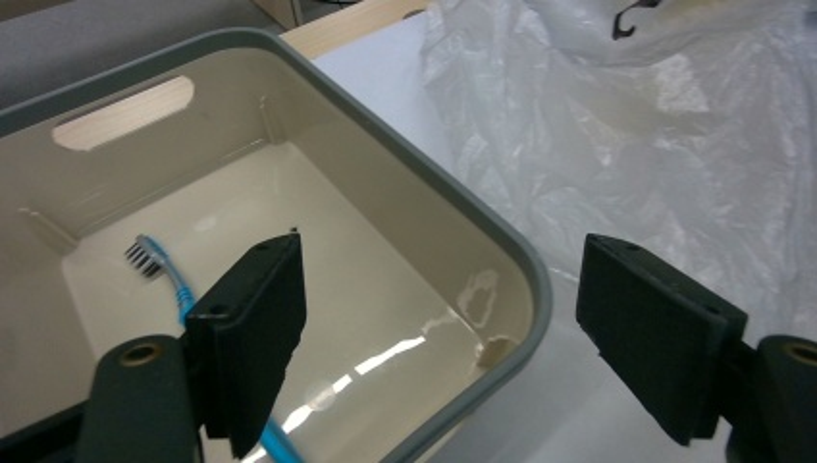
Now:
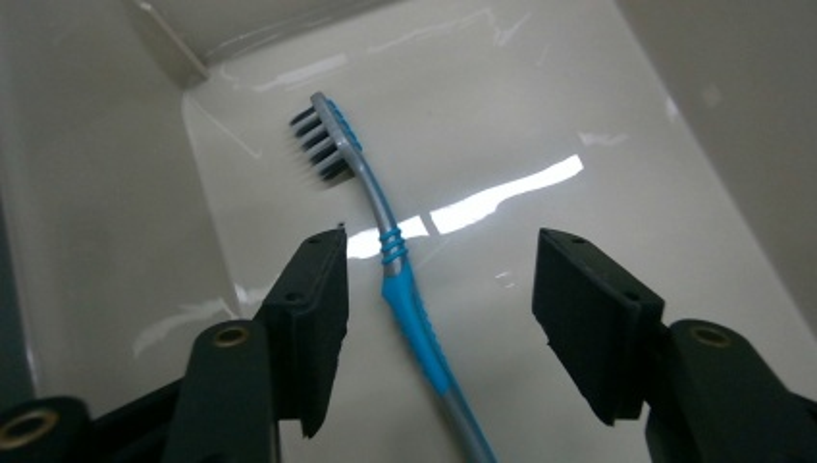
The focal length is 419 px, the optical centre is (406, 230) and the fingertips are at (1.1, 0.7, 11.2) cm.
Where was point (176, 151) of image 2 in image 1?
[54, 284]
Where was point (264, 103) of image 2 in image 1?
[111, 250]
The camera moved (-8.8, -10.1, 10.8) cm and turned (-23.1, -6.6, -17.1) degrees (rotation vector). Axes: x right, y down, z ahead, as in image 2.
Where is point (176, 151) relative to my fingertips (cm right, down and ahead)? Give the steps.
Match in image 1: (54, 284)
Lens distortion: small
With the camera's turn undone = (54, 284) rotated by (23.1, 6.6, 17.1) degrees = (131, 16)
Disparity in y = 16 - 151 = -135 px
Pixels from centre = 16 - 230 = -214 px
Depth = (focal length * move down - pixels from centre * move ahead) / disparity = (419 * (-10.1) - (-214) * 10.8) / (-135) = (-4231.9 - (-2311.2)) / (-135) = -1920.7 / (-135) = 14.2 cm
Right of the camera = (x - centre x) * depth / focal length = (176 - 406) * 14.2 / 419 = -7.8 cm
Down from the camera = (y - centre y) * depth / focal length = (151 - 230) * 14.2 / 419 = -2.7 cm
From the fingertips = (right, down, depth) - fingertips = (-7.8, -2.7, 14.2) - (1.1, 0.7, 11.2) = (-8.9, -3.4, 3.0) cm
Would closing now pinch that exact spot? no
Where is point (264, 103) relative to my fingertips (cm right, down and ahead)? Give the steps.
Match in image 1: (111, 250)
Lens distortion: small
With the camera's turn undone = (111, 250) rotated by (23.1, 6.6, 17.1) degrees = (185, -5)
Disparity in y = -5 - 103 = -108 px
Pixels from centre = -5 - 230 = -235 px
Depth = (focal length * move down - pixels from centre * move ahead) / disparity = (419 * (-10.1) - (-235) * 10.8) / (-108) = (-4231.9 - (-2538)) / (-108) = -1693.9 / (-108) = 15.7 cm
Right of the camera = (x - centre x) * depth / focal length = (264 - 406) * 15.7 / 419 = -5.3 cm
Down from the camera = (y - centre y) * depth / focal length = (103 - 230) * 15.7 / 419 = -4.8 cm
From the fingertips = (right, down, depth) - fingertips = (-5.3, -4.8, 15.7) - (1.1, 0.7, 11.2) = (-6.4, -5.5, 4.5) cm
Would closing now pinch that exact spot? no
